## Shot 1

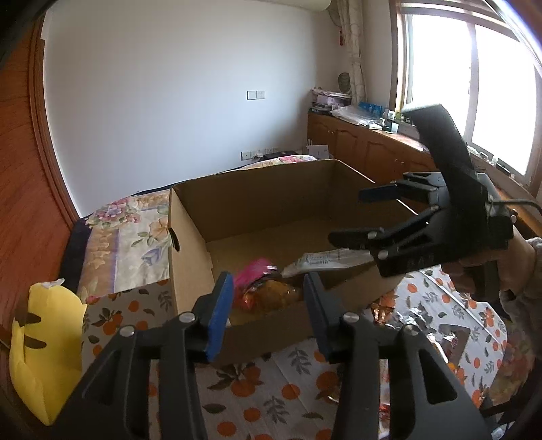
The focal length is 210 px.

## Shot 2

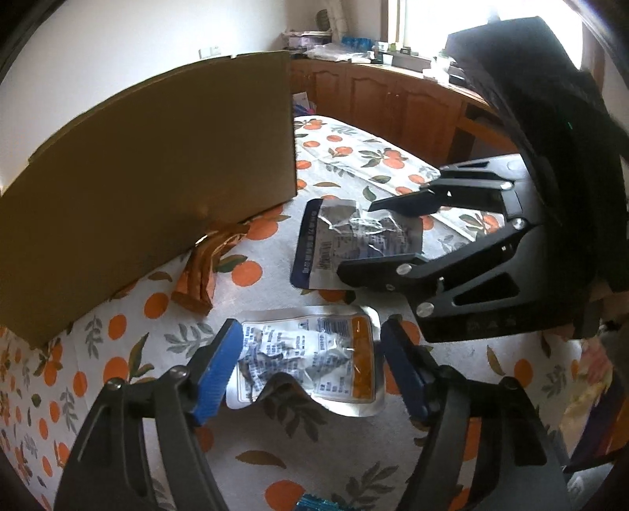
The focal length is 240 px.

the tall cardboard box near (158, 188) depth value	11.9 cm
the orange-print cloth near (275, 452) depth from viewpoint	9.0 cm
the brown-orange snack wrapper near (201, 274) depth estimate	13.6 cm
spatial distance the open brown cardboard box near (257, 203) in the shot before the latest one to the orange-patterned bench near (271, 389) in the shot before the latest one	28.8 cm
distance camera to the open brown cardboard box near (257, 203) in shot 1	36.3 cm
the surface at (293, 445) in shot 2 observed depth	9.2 cm
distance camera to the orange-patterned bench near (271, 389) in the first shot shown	18.1 cm
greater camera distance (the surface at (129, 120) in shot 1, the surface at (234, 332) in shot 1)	the surface at (129, 120) in shot 1
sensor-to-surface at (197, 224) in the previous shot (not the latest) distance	34.1 cm
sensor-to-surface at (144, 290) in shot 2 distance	14.6 cm
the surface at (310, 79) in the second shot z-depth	144.0 cm
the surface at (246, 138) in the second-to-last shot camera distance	188.8 cm
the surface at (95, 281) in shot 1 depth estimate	48.8 cm
